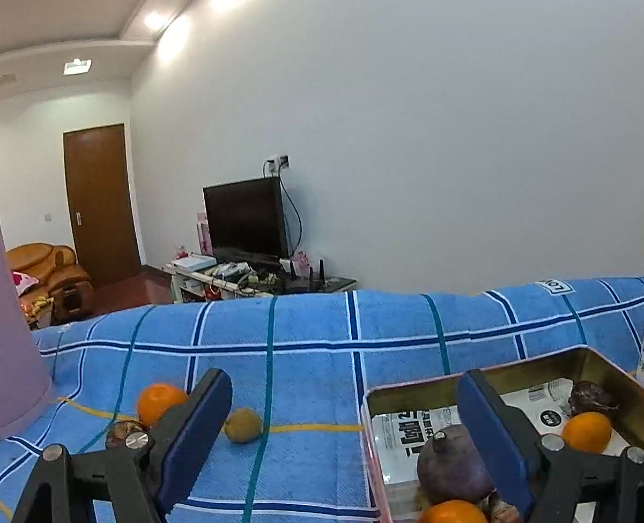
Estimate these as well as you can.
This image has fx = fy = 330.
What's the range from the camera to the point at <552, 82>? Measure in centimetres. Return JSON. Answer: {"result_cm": 79.8}
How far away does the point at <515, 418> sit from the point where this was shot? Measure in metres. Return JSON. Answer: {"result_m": 0.073}
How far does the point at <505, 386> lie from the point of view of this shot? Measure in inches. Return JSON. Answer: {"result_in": 8.5}
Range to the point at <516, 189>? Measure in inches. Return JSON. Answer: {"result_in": 39.6}
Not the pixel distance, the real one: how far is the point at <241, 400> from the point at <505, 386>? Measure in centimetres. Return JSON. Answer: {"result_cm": 22.0}
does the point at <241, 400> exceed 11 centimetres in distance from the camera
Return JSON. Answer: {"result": true}
